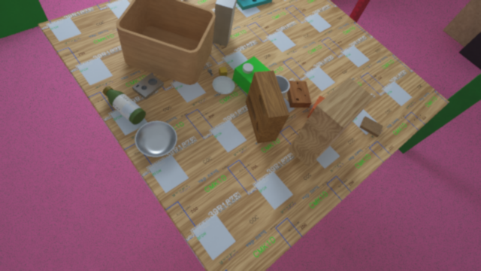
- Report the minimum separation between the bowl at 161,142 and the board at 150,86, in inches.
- 4 inches
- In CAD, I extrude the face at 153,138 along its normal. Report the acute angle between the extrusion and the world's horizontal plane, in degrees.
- 90°
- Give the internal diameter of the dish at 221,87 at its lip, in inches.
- 3 inches
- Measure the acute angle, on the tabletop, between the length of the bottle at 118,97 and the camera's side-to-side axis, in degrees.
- 39°
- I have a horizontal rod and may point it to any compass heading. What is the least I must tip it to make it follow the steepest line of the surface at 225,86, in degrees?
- 2°
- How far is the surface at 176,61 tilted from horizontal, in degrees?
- 90°
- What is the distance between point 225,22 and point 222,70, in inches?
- 6 inches
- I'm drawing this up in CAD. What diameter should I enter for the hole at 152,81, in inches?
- 1 inch
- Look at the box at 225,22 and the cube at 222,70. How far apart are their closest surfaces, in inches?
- 5 inches
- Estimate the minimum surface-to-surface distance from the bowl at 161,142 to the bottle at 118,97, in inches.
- 1 inch
